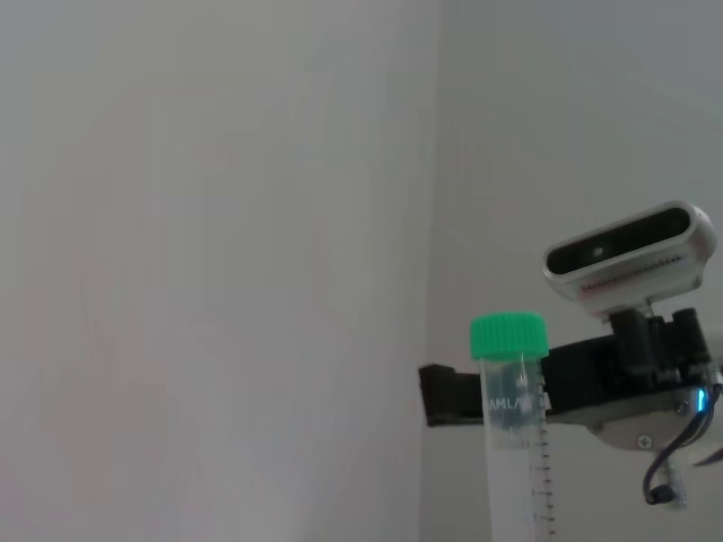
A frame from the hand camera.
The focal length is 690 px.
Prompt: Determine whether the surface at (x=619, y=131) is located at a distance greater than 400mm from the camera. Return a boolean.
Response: True

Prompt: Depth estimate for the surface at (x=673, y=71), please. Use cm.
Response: 86.0cm.

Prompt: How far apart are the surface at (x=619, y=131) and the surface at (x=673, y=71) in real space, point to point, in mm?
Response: 93mm.

